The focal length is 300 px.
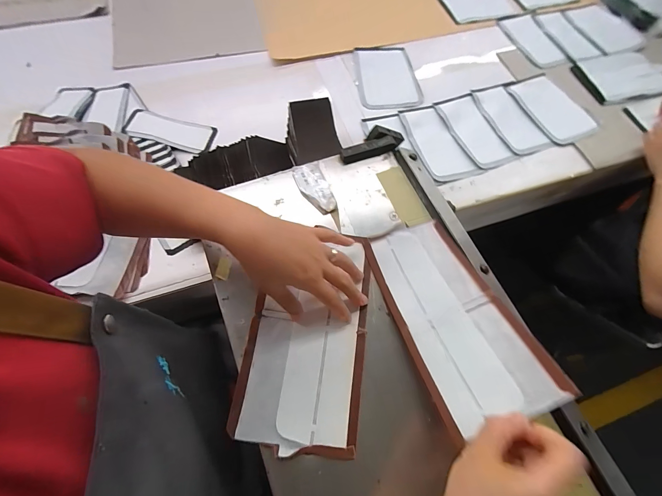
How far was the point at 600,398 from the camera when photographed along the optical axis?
1186 millimetres

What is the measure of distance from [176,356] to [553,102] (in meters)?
0.831

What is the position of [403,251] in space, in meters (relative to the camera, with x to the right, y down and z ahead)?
(0.089, 0.004, 0.369)

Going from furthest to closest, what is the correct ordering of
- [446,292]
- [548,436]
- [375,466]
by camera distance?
[446,292] > [375,466] > [548,436]

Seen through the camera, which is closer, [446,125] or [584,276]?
[446,125]

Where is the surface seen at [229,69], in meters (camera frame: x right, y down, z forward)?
(-0.236, -0.417, 0.703)

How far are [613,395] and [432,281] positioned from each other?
1401 mm

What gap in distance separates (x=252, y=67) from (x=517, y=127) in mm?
605

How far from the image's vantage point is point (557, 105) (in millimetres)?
641

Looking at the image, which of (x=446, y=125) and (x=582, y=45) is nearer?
(x=446, y=125)

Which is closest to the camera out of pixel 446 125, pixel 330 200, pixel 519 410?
pixel 519 410

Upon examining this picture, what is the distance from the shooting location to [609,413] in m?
1.166

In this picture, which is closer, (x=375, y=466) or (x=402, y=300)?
(x=375, y=466)

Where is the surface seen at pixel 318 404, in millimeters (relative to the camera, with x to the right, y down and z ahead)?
(-12, 157, 303)

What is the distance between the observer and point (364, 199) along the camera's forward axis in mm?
405

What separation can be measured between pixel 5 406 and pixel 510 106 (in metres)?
0.822

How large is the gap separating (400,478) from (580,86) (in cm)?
85.8

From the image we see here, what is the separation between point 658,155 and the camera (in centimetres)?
53.8

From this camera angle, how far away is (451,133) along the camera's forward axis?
608 millimetres

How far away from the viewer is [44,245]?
0.219m

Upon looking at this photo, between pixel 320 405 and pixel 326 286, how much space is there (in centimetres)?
12.0

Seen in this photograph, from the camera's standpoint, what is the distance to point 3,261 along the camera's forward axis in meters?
0.187

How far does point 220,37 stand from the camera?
1.096 metres
